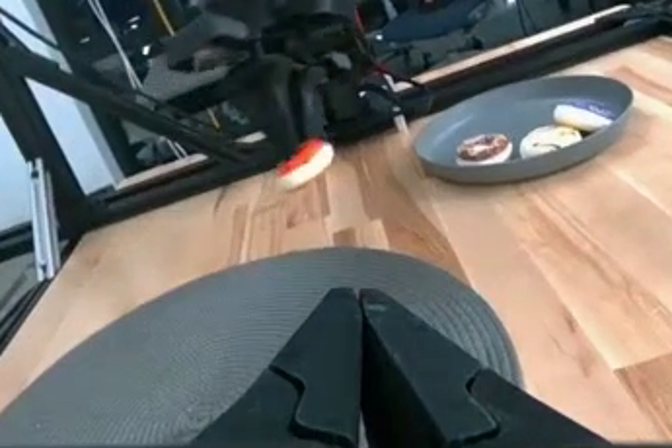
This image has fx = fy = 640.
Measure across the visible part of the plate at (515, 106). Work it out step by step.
Physical span ~ 18.4 cm
Edges: (418, 152), (630, 109)
Span in pixels = sqrt((630 - 418)**2 + (152 - 109)**2) = 216 px
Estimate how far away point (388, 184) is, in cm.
59.8
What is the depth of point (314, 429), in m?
0.06
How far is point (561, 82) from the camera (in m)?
0.62
